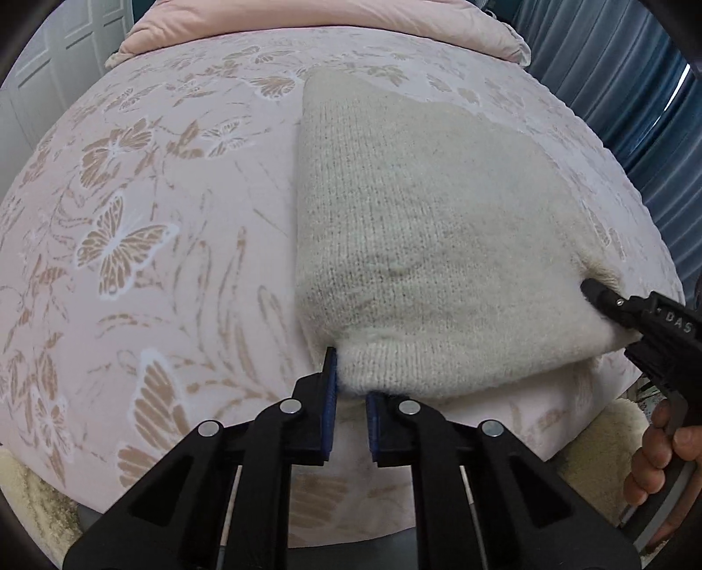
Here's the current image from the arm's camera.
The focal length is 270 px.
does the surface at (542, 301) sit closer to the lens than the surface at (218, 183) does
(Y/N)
Y.
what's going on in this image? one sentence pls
Gripper jaws are at the edge of a folded cream knitted item lying on a bed with a patterned cover, while a second, hand-held gripper reaches in from the right.
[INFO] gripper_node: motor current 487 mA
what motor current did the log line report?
The log line reported a motor current of 487 mA.
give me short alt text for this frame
Grippers handling folded knitwear on a bed
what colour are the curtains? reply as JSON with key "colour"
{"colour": "blue"}
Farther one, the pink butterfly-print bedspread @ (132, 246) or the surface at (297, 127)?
The surface at (297, 127).
